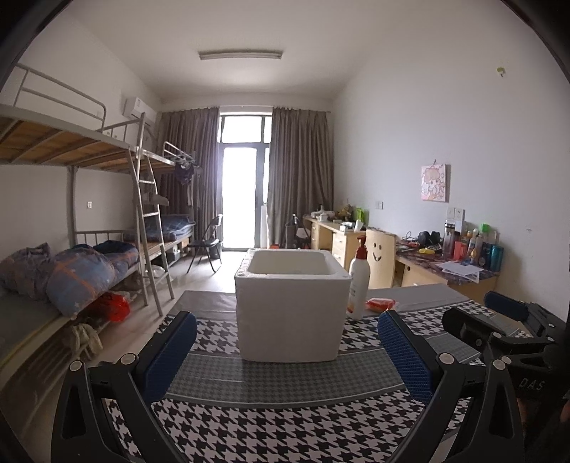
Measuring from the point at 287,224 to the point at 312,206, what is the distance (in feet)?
2.214

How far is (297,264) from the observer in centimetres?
45.7

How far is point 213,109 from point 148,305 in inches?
134.26

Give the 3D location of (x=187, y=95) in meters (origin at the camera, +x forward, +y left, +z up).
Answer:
(3.099, 1.863, 2.888)

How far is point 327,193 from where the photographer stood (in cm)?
383.4

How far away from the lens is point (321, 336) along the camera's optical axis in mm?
325

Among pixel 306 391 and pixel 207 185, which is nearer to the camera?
pixel 306 391

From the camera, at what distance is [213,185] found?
352.7 cm

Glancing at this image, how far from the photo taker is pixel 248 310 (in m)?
0.309

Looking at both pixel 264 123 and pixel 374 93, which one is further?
pixel 264 123

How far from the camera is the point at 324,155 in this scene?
145.60 inches

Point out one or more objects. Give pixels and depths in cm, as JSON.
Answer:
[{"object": "box", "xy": [290, 303], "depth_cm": 30.8}, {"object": "houndstooth table", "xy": [285, 427], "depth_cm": 20.7}]

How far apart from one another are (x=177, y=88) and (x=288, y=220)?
325.0 centimetres

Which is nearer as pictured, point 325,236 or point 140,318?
point 140,318

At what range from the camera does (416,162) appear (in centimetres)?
158.3

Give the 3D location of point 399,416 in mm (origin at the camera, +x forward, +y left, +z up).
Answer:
(206, -156, -232)

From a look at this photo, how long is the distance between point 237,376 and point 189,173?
115.71 inches

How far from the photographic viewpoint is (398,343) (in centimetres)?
8.4
